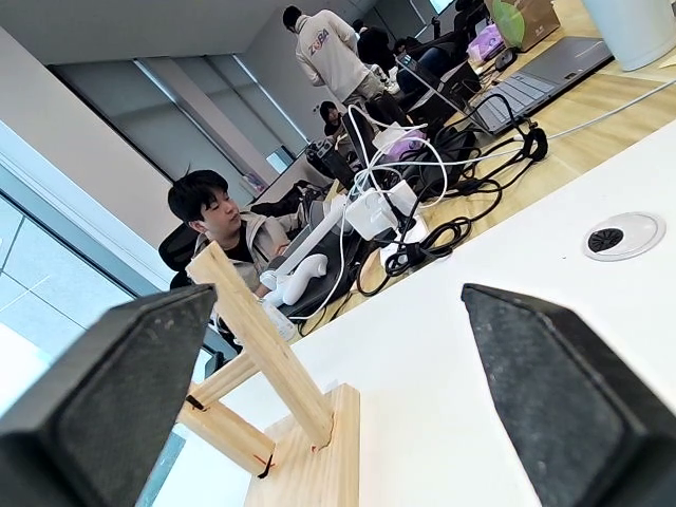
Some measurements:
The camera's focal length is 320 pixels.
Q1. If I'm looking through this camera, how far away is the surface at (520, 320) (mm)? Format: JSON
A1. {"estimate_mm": 71}

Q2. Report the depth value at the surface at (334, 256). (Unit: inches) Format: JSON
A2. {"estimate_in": 27.8}

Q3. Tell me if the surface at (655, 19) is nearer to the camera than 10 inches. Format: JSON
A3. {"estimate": false}

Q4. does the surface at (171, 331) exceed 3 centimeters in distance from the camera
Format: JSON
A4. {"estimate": true}

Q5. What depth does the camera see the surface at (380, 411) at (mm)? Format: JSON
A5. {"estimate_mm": 324}

